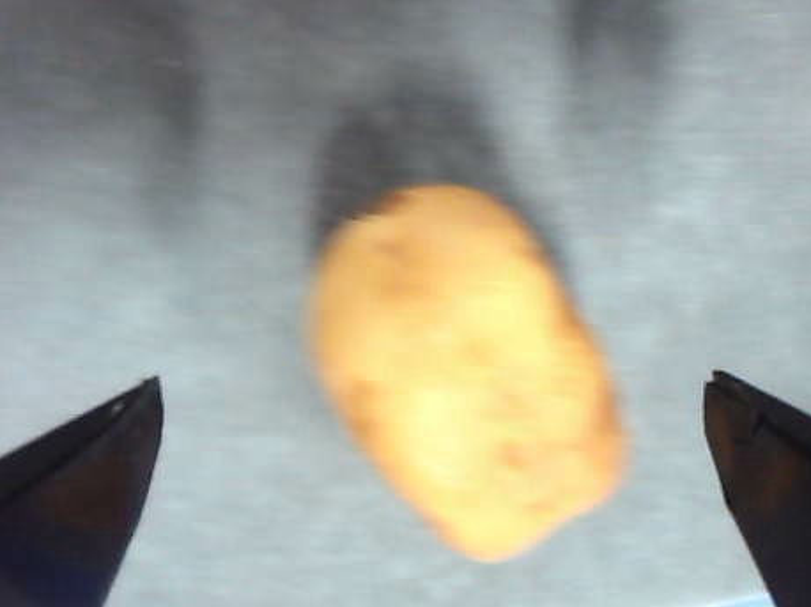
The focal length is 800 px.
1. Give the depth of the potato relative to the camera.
6.4 in
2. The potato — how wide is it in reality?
2.1 in
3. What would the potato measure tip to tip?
3.1 in
